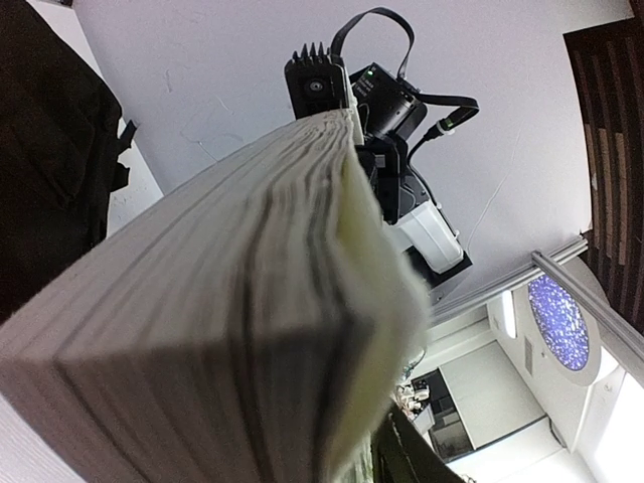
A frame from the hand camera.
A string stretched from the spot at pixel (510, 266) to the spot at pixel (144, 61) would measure 97.4 cm.
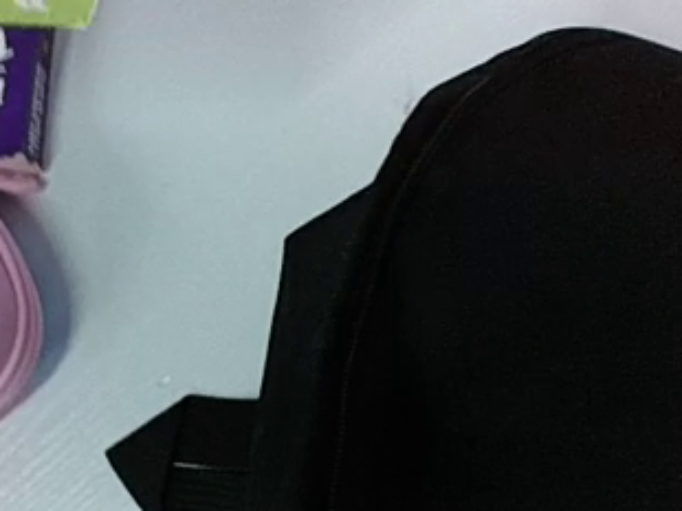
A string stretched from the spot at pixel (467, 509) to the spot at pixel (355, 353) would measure 5.3 cm.
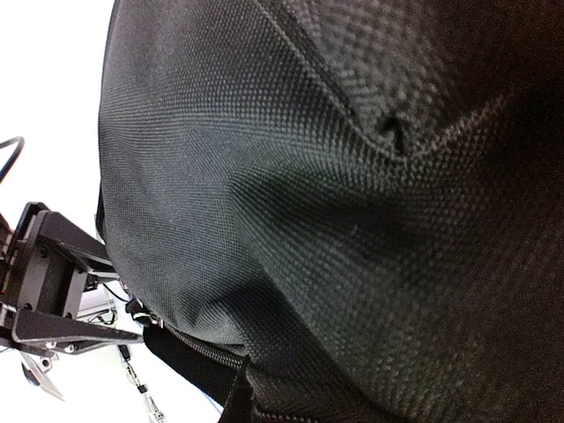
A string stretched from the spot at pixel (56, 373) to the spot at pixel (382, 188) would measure 117.9 cm.
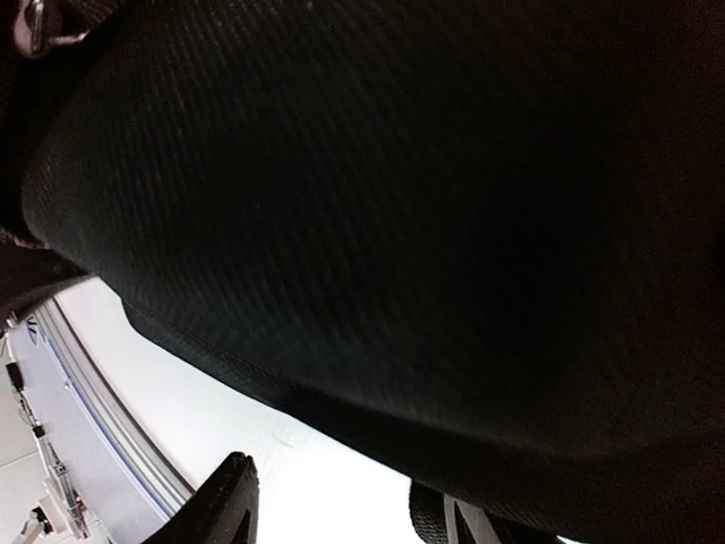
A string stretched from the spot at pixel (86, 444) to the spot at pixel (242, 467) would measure 52.5 cm.
